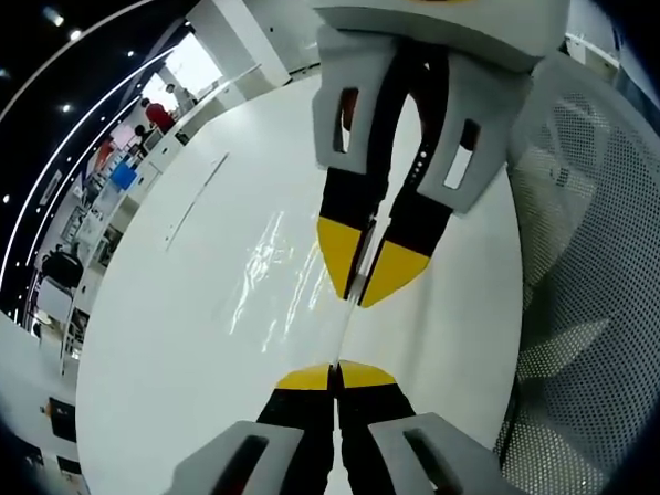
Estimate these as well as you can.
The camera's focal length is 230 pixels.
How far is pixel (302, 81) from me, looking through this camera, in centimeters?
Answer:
71.0 centimeters
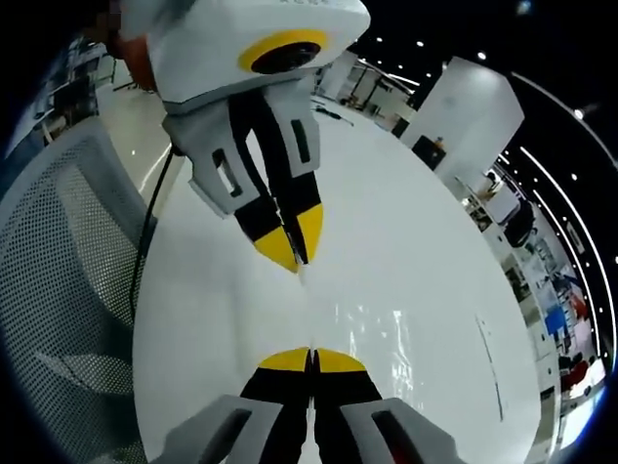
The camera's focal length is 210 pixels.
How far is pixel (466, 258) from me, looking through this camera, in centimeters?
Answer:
47.3 centimeters
